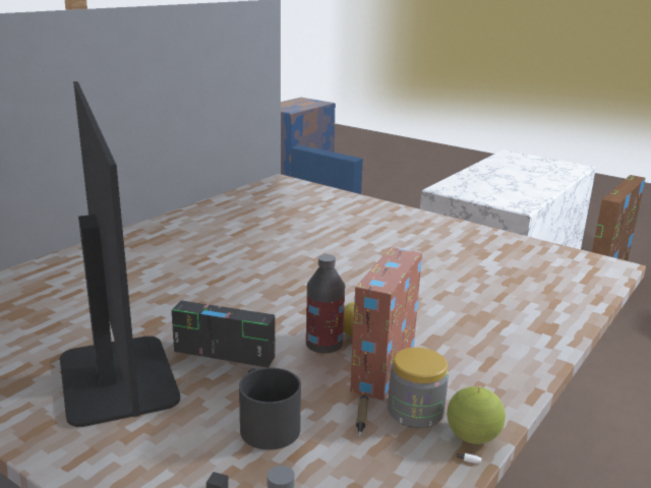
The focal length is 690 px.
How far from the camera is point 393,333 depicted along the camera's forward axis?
1.077m

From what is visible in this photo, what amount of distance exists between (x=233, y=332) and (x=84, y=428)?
0.277 m

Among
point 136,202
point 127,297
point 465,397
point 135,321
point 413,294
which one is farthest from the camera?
point 136,202

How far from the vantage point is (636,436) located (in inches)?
89.26

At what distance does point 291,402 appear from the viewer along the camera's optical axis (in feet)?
3.161

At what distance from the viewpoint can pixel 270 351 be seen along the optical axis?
116.8 cm

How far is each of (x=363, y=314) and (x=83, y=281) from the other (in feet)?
2.296

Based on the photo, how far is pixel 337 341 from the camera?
122.0cm

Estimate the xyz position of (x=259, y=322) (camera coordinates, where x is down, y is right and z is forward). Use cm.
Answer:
(13.1, -10.9, 114.4)

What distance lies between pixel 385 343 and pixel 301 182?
113.6cm

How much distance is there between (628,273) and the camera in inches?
61.72

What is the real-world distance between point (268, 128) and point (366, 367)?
1184 mm

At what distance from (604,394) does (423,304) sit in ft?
4.629

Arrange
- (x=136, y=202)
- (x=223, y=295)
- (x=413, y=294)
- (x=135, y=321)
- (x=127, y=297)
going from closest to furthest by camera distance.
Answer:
(x=127, y=297) → (x=413, y=294) → (x=135, y=321) → (x=223, y=295) → (x=136, y=202)

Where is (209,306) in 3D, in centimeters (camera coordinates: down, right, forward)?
(10.8, -20.2, 119.1)

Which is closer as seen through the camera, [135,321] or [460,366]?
[460,366]

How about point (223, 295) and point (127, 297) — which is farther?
point (223, 295)

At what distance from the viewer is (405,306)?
1122 millimetres

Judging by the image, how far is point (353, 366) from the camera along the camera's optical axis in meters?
1.094

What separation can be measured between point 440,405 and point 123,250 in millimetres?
527

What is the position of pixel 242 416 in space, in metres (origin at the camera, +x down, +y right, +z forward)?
(0.246, -0.118, 0.982)

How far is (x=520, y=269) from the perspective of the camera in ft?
5.157

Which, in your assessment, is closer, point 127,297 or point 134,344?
point 127,297
